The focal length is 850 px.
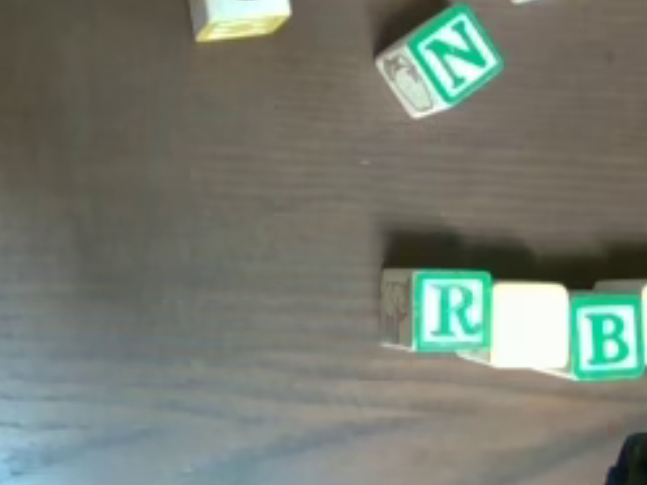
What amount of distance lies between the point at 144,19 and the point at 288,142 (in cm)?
7.1

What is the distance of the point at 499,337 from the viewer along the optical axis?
0.315m

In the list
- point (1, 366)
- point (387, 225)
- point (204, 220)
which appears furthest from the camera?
point (387, 225)

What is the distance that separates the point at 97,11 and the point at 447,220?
157mm

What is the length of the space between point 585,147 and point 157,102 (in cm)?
17.6

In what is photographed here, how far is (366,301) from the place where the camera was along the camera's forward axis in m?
0.333

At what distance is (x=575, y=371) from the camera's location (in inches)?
12.79

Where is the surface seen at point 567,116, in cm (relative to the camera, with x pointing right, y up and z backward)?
(9.8, 5.2, -36.1)

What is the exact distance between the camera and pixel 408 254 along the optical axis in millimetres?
339

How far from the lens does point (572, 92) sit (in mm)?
362

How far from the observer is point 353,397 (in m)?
0.332

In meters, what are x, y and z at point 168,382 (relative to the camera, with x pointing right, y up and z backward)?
(-0.057, -0.051, -0.310)

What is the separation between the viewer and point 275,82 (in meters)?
0.323

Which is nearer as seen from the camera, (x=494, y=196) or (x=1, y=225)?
(x=1, y=225)

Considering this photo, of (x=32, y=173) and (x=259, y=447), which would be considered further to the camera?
(x=259, y=447)

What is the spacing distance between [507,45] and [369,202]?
88 millimetres

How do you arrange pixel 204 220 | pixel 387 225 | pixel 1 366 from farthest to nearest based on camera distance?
pixel 387 225 → pixel 204 220 → pixel 1 366

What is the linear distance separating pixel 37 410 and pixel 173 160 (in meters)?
0.103

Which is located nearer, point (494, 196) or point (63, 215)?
point (63, 215)

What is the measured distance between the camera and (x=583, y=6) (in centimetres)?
36.4

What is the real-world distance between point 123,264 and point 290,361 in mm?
73

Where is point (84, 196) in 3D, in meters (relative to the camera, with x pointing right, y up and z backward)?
(-0.087, 0.017, -0.301)

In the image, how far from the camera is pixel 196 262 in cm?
31.4
